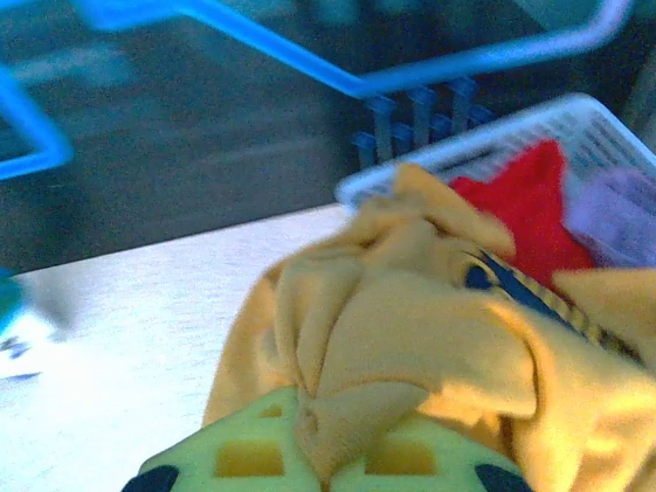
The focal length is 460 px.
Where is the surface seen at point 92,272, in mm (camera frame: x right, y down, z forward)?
(-268, 31, 514)

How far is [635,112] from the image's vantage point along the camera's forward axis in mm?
441

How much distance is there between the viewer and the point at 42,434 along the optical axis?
425 millimetres

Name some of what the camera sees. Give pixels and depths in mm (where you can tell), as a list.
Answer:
- white mesh basket (596, 123)
- red t-shirt (527, 206): 436 mm
- mustard-yellow t-shirt (412, 347): 88 mm

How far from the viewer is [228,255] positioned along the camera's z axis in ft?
1.63

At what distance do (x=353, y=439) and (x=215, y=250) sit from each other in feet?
1.48

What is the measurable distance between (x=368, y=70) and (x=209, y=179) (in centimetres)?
18.6

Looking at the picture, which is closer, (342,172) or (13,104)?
(13,104)

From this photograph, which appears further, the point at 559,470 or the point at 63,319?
the point at 63,319

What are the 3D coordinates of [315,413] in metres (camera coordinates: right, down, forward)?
(-0.002, 0.029, 0.079)

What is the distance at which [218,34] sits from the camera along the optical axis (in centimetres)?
32.8

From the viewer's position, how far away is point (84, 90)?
0.35 metres

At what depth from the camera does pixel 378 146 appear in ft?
1.47

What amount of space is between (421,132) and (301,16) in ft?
0.55

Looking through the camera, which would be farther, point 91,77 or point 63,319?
point 63,319

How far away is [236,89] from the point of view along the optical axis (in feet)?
1.21

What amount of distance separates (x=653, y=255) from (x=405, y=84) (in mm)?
244

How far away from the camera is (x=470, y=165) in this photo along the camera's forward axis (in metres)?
0.44
